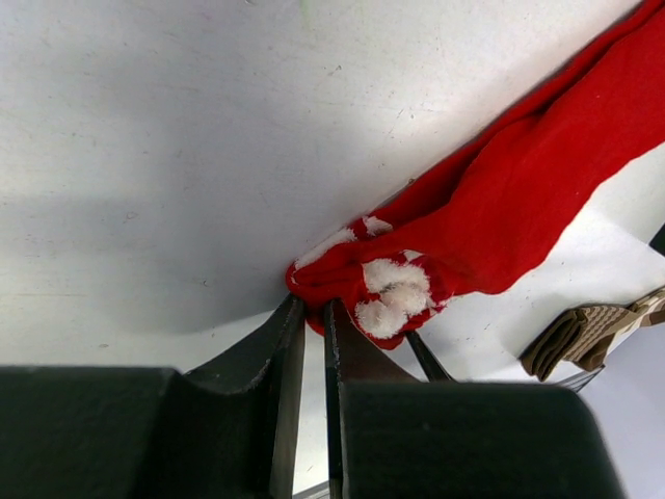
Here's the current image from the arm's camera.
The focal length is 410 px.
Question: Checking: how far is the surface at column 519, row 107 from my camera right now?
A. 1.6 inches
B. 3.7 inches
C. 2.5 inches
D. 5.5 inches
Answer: D

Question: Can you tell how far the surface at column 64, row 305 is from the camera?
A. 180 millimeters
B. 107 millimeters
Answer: B

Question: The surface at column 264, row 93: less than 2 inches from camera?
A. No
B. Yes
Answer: A

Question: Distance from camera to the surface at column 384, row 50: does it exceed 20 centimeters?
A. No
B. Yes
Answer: A

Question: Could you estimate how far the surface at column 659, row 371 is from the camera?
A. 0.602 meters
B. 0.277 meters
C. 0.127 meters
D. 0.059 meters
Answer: A

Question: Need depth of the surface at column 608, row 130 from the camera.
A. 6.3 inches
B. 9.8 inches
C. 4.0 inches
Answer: A

